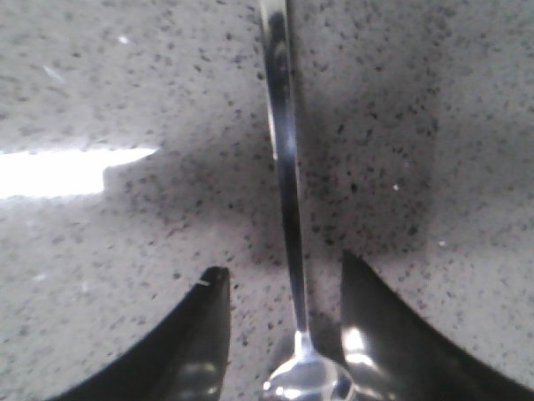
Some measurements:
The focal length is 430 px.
(1) Need to align with the spoon at (309,378): what's my horizontal and vertical correction? Answer in a sentence.
Solution: Shift it 0.3in to the right and 2.3in down.
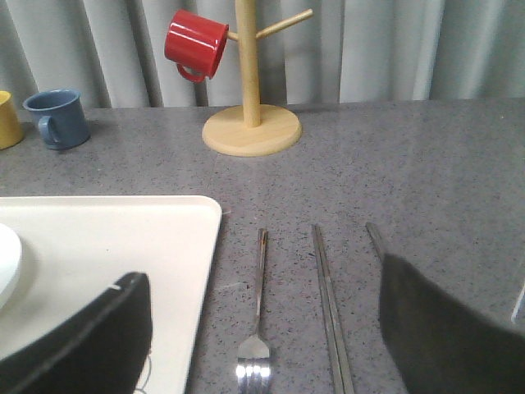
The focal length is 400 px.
(2) Need to align with the fork at (252,371): what's my horizontal and vertical correction? Answer in a sentence.
Solution: Shift it 0.4in to the left and 6.3in down.
